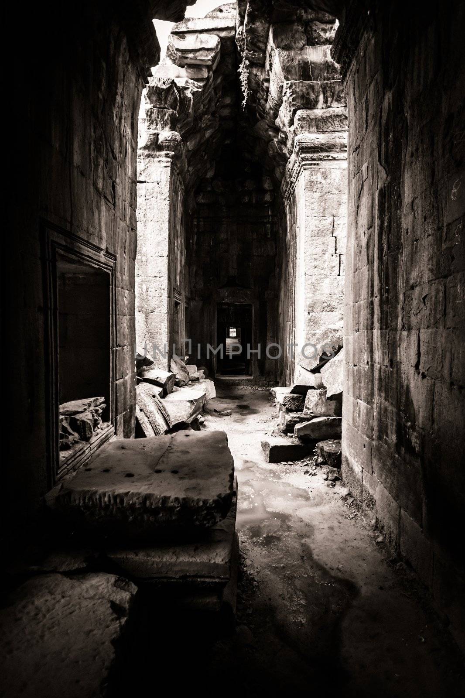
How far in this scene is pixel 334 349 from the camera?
6.36 meters

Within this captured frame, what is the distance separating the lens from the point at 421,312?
9.05 ft

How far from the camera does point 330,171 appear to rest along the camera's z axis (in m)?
7.19

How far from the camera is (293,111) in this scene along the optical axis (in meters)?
7.07

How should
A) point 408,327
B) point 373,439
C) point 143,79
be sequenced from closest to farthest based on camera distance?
point 408,327 < point 373,439 < point 143,79

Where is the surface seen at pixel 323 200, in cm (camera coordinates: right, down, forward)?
(171, -280, 725)

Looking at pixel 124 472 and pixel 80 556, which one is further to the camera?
pixel 124 472

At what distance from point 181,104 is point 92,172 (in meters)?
5.41

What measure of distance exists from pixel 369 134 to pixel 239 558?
417 cm

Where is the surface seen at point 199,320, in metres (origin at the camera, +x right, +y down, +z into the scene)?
(-1.06, -0.92, 12.30)

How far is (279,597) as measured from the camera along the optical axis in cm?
274

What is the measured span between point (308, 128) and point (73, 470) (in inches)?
275

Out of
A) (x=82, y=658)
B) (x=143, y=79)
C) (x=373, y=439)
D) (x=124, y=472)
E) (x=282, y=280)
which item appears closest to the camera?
(x=82, y=658)

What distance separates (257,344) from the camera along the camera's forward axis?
12547 mm

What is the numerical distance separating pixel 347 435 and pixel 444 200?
9.67 ft

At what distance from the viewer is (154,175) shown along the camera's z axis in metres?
7.84

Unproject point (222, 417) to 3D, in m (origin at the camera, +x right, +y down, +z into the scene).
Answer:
(-0.22, 1.52, 8.56)

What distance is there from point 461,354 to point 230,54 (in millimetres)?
8954

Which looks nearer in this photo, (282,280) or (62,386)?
(62,386)

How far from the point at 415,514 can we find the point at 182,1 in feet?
18.7

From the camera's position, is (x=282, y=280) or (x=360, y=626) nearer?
(x=360, y=626)

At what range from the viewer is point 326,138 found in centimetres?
704

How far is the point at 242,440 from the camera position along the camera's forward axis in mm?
6723
